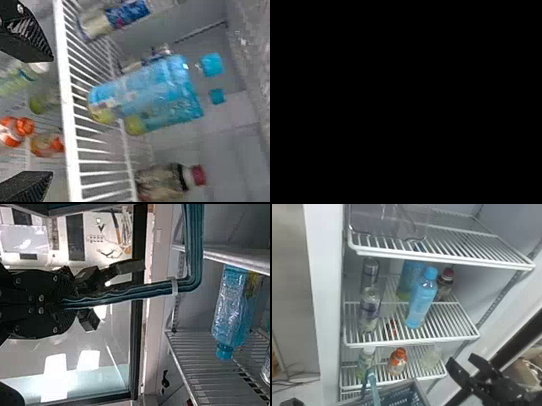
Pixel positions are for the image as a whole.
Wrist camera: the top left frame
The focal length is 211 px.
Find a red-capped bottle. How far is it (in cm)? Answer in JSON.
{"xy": [168, 183], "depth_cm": 37.7}
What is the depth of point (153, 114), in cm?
42.9
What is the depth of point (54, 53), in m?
0.55
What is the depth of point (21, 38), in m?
0.14
